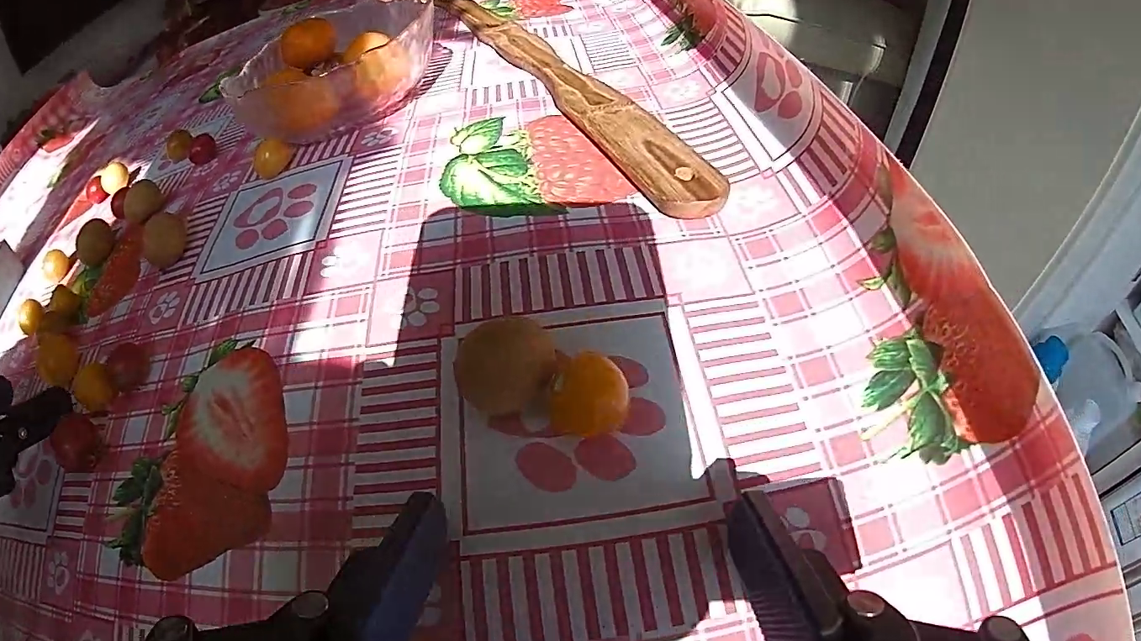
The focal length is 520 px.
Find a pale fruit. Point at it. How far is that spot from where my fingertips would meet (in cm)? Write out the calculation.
Where the fingertips would meet: pixel (589, 512), depth ≈ 12.9 cm
Pale fruit: pixel (507, 359), depth ≈ 13.4 cm
Forward = object depth - fingertip depth = 13.4 - 12.9 = 0.5 cm
Right of the fingertips ≈ -2.1 cm
Down from the fingertips ≈ -3.9 cm
Total distance = √(forward² + right² + down²) = √(0.5² + (-2.1)² + (-3.9)²) = 4.5 cm
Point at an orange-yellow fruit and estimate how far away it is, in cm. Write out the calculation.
Location: (587, 392)
Edge pixels: (588, 351), (588, 435)
Apparent size = 435 - 351 = 84 px
Real size ≈ 2.1 cm
Distance from the camera = focal length · real size / apparent size = 520 · 2.1 / 84 = 13.0 cm
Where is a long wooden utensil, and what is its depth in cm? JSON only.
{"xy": [671, 173], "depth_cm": 18.5}
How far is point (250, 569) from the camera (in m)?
0.115
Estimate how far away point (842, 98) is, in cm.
66.6
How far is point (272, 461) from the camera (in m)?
0.134
